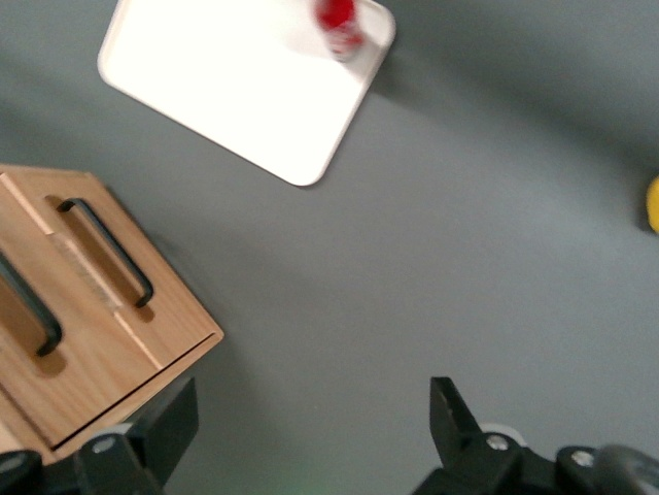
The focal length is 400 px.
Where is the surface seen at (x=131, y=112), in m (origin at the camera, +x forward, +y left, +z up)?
(0.612, 0.315, 0.210)

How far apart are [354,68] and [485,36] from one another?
0.588ft

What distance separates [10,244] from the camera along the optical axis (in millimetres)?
430

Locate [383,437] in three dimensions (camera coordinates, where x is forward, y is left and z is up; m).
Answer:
(0.634, -0.079, -0.305)

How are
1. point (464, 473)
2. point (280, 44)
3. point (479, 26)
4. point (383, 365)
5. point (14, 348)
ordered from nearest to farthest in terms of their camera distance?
point (464, 473)
point (14, 348)
point (479, 26)
point (280, 44)
point (383, 365)

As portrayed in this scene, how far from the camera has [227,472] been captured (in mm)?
686

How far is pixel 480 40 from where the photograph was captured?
1.736 ft

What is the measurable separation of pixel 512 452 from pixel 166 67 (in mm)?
662

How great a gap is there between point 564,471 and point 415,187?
0.505 m

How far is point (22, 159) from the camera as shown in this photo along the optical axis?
2.131 ft

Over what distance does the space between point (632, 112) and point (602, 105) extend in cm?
3.8

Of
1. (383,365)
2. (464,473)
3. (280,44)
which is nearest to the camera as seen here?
(464,473)

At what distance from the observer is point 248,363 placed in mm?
649

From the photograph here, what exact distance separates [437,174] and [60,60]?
60.7cm

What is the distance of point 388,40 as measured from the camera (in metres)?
0.544

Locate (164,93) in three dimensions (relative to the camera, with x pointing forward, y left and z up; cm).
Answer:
(59.8, 25.8, 23.5)

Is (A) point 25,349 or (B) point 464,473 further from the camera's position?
(A) point 25,349

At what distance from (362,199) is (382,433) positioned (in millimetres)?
374

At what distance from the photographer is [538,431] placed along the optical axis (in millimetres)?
597

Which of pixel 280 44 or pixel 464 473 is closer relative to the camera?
pixel 464 473

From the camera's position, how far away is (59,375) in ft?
1.226

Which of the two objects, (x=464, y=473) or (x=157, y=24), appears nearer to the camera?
(x=464, y=473)

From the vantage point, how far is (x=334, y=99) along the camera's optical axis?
567 mm
